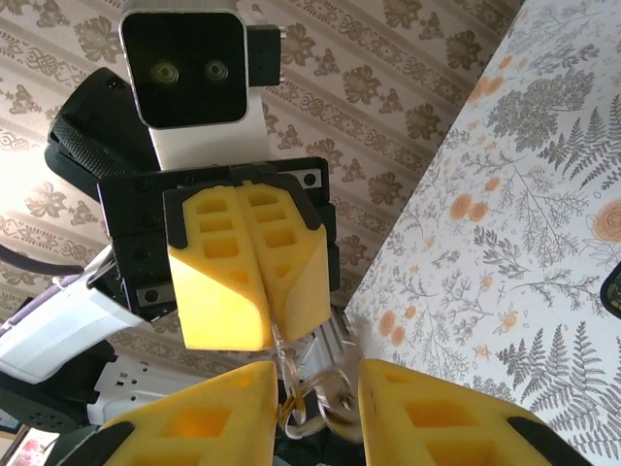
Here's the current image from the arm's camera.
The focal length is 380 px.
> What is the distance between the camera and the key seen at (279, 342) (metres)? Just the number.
0.100
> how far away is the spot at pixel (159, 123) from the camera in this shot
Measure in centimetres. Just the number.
14.8
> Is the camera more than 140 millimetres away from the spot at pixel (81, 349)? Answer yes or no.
Yes.
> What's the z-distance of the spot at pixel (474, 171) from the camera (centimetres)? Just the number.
53.0
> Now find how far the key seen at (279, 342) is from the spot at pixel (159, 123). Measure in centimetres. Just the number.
10.1
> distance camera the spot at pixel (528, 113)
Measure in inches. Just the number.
18.8
